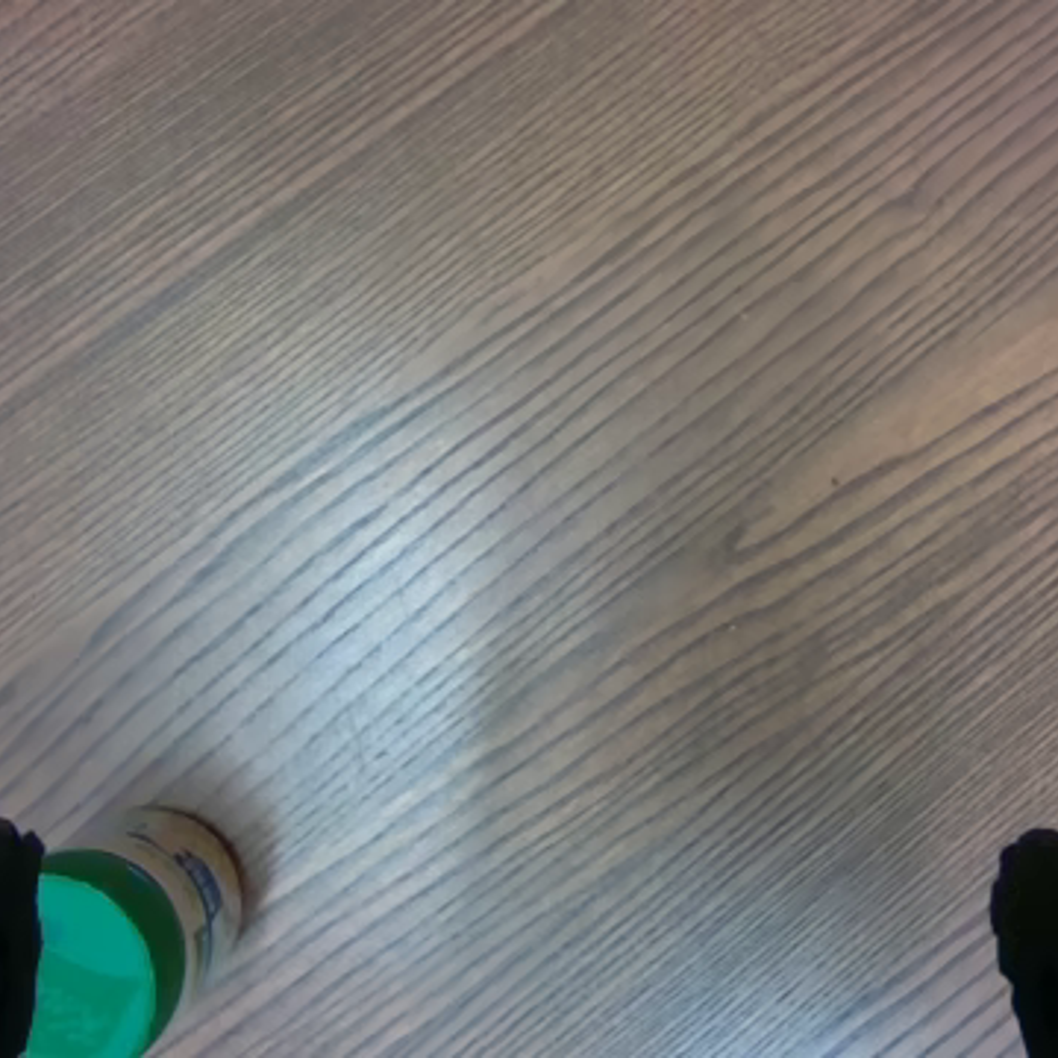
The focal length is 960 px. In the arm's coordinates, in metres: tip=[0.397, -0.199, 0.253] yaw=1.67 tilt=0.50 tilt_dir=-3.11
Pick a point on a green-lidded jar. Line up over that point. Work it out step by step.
Green-lidded jar: at (142, 891)
Going straight down, the gripper lands at: (517, 669)
Error right in the picture ≈ -0.108 m
Error up in the picture ≈ -0.060 m
Picture right, in the arm's axes = (cos(yaw), sin(yaw)) = (cos(1.67), sin(1.67)) = (-0.099, 0.995)
Picture up, in the arm's axes = (-sin(yaw), cos(yaw)) = (-0.995, -0.099)
Move = error right × picture right + error up × picture up = -0.108 × (-0.099, 0.995) + (-0.060) × (-0.995, -0.099) = (0.070, -0.102) m
Goal = tip + move = (0.397, -0.199) + (0.070, -0.102) = (0.467, -0.301) m
Distance to move = √(0.070² + (-0.102)²) = 0.124 m
Lined up already (within 0.02 m)? 0.124 ≥ 0.02, so no
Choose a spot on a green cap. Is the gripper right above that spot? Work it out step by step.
Green cap: at (95, 988)
Going straight down, the gripper lands at: (517, 669)
Error right in the picture ≈ -0.117 m
Error up in the picture ≈ -0.083 m
Picture right, in the arm's axes = (cos(yaw), sin(yaw)) = (cos(1.67), sin(1.67)) = (-0.099, 0.995)
Picture up, in the arm's axes = (-sin(yaw), cos(yaw)) = (-0.995, -0.099)
Move = error right × picture right + error up × picture up = -0.117 × (-0.099, 0.995) + (-0.083) × (-0.995, -0.099) = (0.094, -0.108) m
Goal = tip + move = (0.397, -0.199) + (0.094, -0.108) = (0.491, -0.307) m
Distance to move = √(0.094² + (-0.108)²) = 0.143 m
Lined up (within 0.02 m)? 0.143 ≥ 0.02, so no
